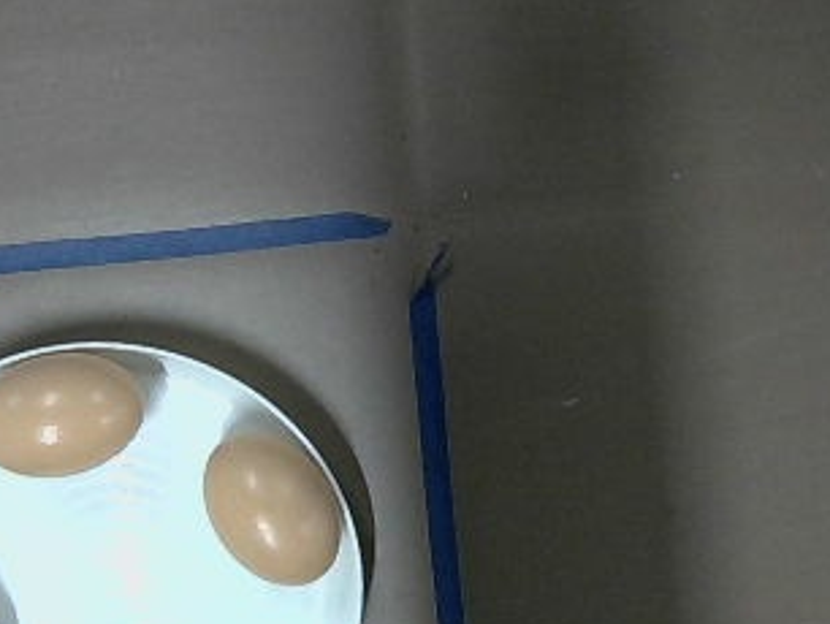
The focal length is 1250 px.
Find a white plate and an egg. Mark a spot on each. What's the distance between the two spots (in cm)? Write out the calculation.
White plate: pixel (99, 557), depth ~ 45.8 cm
Egg: pixel (58, 413), depth ~ 41.6 cm
Offset across the image ~ 5.7 cm
Depth offset = 45.8 - 41.6 = 4.2 cm
Total distance = sqrt(offset across the image**2 + depth offset**2) = sqrt(5.7**2 + 4.2**2) = 7.1 cm
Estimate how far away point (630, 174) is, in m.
0.441
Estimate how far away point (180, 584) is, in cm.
46.1
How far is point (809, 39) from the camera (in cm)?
43.4
